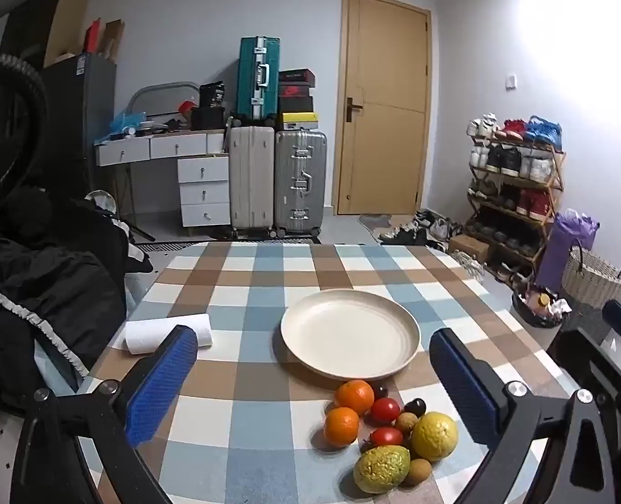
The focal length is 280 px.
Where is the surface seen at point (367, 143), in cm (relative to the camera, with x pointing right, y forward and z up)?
(51.4, 236.6, 98.5)

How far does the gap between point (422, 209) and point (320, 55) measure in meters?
1.814

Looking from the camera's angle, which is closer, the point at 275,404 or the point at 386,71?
the point at 275,404

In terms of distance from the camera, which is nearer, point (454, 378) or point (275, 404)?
point (454, 378)

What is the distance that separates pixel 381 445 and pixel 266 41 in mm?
2054

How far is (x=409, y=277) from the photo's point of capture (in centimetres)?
57.9

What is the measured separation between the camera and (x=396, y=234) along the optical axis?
1932 mm

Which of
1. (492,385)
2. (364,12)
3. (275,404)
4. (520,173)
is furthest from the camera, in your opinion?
(364,12)

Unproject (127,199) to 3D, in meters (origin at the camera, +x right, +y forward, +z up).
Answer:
(-1.576, 2.004, 0.444)

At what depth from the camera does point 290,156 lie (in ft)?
5.827

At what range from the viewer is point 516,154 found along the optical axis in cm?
125.6

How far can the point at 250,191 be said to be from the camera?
72.08 inches

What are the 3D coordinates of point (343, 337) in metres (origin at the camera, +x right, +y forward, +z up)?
(0.048, 0.393, -0.124)

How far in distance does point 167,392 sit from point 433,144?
292.7 centimetres

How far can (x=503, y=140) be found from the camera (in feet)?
4.347

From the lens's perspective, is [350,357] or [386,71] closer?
[350,357]

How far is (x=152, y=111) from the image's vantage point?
5.996ft

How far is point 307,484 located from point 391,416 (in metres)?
0.112

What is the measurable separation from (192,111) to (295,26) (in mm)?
1170

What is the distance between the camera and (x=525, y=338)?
370mm

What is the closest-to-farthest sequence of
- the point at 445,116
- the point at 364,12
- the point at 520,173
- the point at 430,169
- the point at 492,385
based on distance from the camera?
the point at 492,385, the point at 520,173, the point at 364,12, the point at 445,116, the point at 430,169

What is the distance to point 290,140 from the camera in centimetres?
173.1

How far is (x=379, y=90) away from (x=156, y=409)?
266.3 cm
